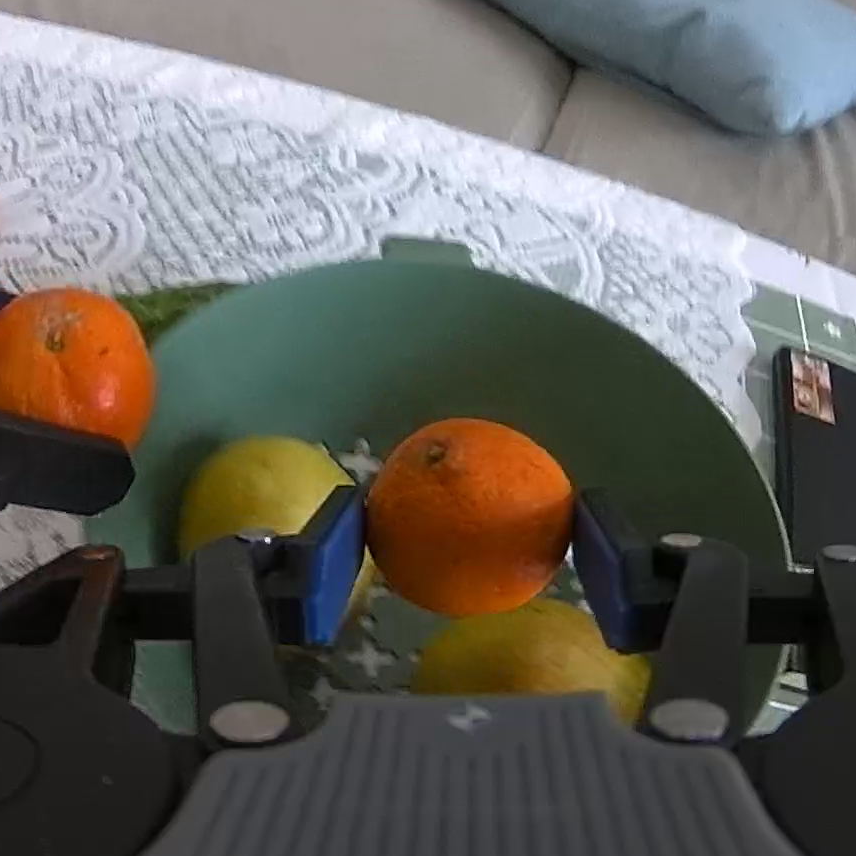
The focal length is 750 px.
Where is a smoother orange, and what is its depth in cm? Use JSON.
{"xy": [468, 509], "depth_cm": 13.2}
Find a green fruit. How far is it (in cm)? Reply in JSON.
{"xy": [268, 482], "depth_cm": 20.7}
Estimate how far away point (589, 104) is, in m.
0.649
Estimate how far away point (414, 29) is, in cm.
66.4
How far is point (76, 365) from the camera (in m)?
0.136
